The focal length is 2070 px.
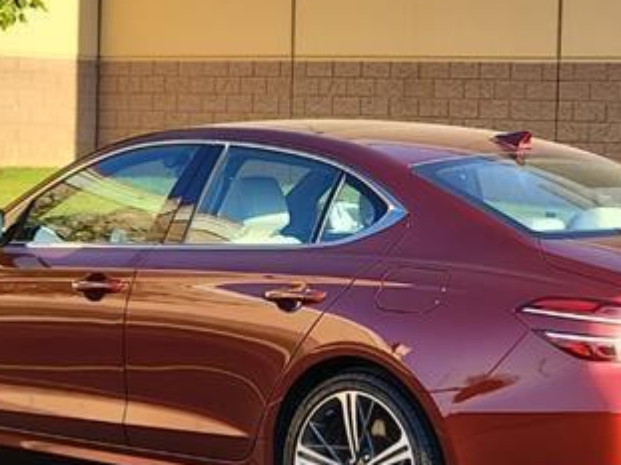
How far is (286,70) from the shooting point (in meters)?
28.0

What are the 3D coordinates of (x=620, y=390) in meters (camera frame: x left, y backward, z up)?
(-0.99, -6.63, -0.51)

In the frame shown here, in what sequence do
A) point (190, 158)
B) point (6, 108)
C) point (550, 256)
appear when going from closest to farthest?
point (550, 256) < point (190, 158) < point (6, 108)

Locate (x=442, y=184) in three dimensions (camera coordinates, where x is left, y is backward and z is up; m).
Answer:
(-0.47, -7.41, 0.17)

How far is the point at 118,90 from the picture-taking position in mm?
30184

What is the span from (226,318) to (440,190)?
943 mm

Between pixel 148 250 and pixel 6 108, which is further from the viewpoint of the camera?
pixel 6 108

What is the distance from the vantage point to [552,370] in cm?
672

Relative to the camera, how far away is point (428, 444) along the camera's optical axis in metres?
6.97

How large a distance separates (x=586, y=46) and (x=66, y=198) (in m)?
17.1

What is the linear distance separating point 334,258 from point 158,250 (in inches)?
35.2

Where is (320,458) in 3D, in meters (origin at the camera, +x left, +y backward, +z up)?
(-0.04, -7.31, -0.80)

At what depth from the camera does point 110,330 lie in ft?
26.5

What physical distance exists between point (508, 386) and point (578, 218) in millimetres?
792

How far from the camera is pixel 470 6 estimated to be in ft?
85.5

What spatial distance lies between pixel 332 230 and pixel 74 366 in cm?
132

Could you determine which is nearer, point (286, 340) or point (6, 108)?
point (286, 340)

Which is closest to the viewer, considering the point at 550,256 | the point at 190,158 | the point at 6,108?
the point at 550,256

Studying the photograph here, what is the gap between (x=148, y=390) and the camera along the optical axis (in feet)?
26.1

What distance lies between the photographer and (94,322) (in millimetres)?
8138

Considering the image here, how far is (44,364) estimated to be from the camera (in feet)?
27.4

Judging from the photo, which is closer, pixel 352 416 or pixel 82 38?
pixel 352 416

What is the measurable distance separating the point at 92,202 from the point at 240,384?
1264mm
